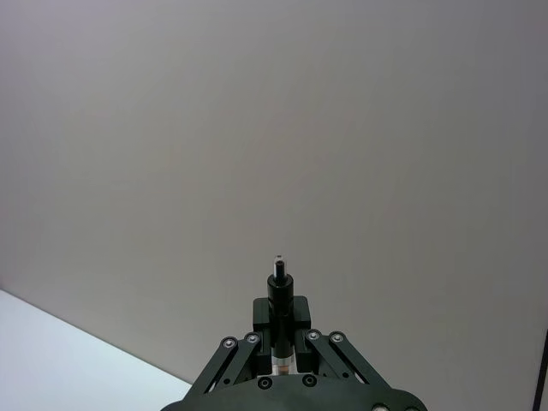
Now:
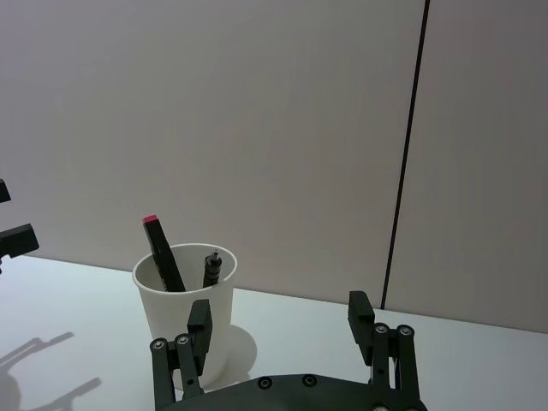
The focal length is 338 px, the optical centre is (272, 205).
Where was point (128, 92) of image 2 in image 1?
[207, 220]
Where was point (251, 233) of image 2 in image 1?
hidden
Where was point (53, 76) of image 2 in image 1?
[146, 197]
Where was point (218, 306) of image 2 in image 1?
out of view
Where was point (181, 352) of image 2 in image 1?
on the gripper
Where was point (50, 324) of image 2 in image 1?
out of view
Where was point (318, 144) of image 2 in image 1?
[413, 309]
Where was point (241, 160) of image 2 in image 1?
[318, 307]
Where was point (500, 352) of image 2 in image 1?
out of view
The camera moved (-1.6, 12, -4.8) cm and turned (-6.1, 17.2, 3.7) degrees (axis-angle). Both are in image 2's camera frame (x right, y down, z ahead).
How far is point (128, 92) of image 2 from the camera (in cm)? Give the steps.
Same point in image 1: (207, 220)
Lens distortion: small
With the camera's turn undone = (207, 220) rotated by (6.1, -17.2, -3.7) degrees = (92, 192)
Disparity in y = 192 - 92 = 100 px
Pixels from centre = 192 - 205 = -13 px
Depth = (focal length * move down - pixels from centre * move ahead) / disparity = (338 * 12 - (-13) * (-4.8)) / 100 = (4056 - 62.4) / 100 = 3993.6 / 100 = 39.9 cm
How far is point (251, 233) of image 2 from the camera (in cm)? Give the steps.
Same point in image 1: hidden, so can't triangulate
Depth by eye ~ 43.2 cm
